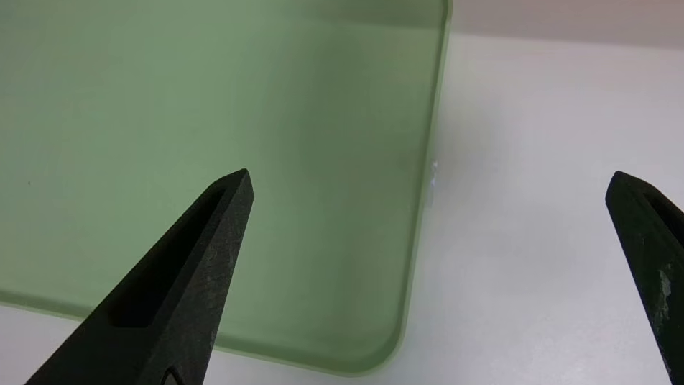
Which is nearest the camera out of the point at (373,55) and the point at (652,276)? point at (652,276)
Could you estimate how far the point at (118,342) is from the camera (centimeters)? 7.2
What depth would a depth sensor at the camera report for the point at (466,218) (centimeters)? 29.0
